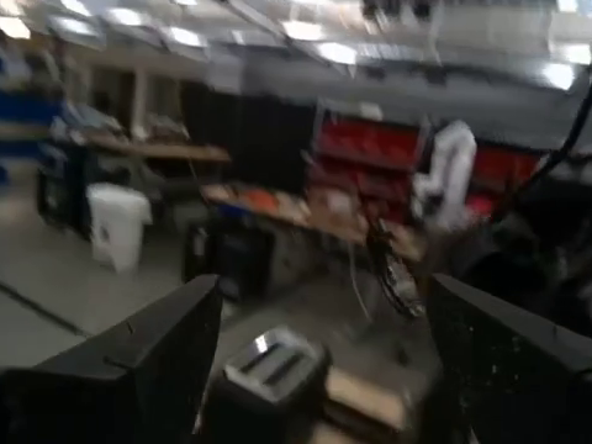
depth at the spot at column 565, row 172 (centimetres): 36
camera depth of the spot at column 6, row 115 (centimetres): 437
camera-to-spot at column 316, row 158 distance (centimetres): 399
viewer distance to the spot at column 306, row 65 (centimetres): 429
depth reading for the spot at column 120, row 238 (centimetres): 303
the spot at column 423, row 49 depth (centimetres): 387
